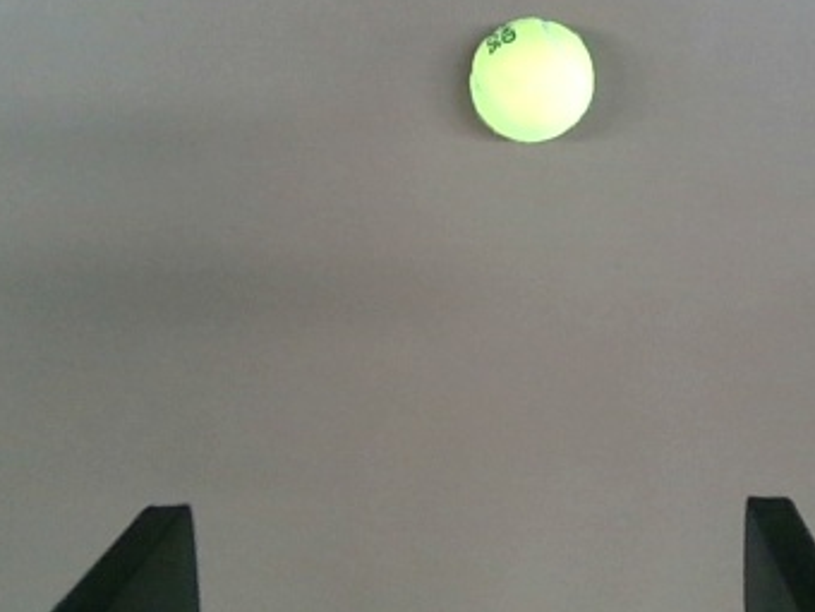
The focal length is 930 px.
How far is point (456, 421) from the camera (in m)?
0.58
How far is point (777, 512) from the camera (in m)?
0.14
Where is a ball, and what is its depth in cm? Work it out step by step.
Pixel: (530, 78)
Opposite edges: (532, 18), (532, 142)
Apparent size = 142 − 18 = 124 px
Real size ≈ 6.8 cm
Distance from the camera = focal length × real size ÷ apparent size = 930 × 6.8 ÷ 124 = 51.0 cm
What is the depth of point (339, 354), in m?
0.56
